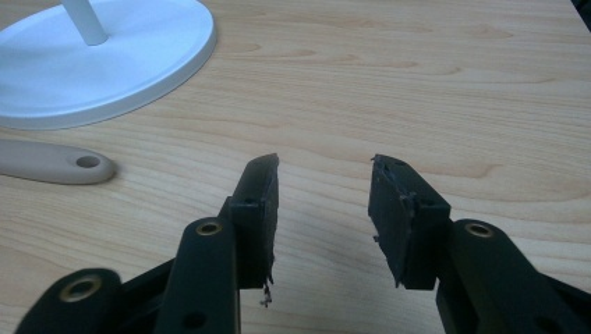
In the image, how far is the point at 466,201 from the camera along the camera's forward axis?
0.534 ft

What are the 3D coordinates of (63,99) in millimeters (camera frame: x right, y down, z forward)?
(-169, -49, 219)

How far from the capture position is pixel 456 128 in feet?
0.643

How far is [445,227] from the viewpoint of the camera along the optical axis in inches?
2.87

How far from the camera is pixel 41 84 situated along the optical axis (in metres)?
0.235

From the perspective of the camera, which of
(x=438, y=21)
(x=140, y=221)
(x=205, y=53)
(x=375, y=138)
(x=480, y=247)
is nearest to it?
(x=480, y=247)

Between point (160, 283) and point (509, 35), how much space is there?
0.325 metres

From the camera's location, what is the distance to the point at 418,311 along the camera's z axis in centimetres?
13.0

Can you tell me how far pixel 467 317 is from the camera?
0.061 metres

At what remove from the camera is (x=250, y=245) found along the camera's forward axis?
7.6cm

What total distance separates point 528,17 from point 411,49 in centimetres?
12.8

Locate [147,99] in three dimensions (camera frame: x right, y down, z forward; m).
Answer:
(-0.110, -0.050, 0.225)

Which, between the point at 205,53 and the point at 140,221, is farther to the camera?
the point at 205,53

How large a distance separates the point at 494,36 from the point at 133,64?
0.307 meters

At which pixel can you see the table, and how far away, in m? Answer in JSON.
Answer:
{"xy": [453, 84], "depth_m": 0.225}

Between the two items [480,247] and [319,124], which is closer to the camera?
[480,247]

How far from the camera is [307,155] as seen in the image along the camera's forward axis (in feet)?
0.617

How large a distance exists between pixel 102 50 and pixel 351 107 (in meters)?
0.221
